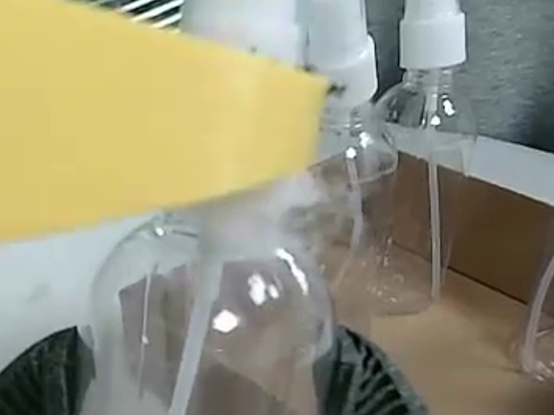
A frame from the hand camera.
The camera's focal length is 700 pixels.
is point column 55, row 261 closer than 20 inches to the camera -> Yes
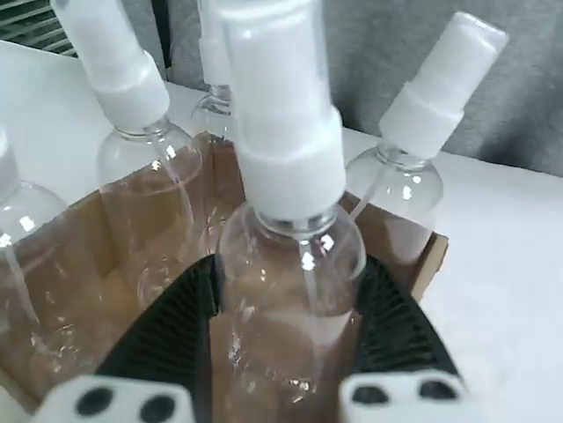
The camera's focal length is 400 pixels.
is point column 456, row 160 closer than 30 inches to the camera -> Yes
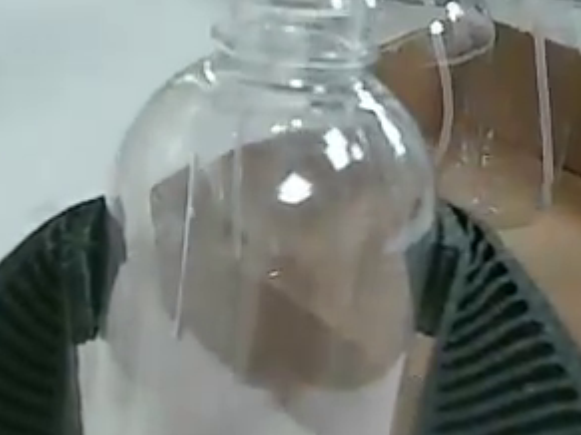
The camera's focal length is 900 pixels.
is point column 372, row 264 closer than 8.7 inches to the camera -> Yes
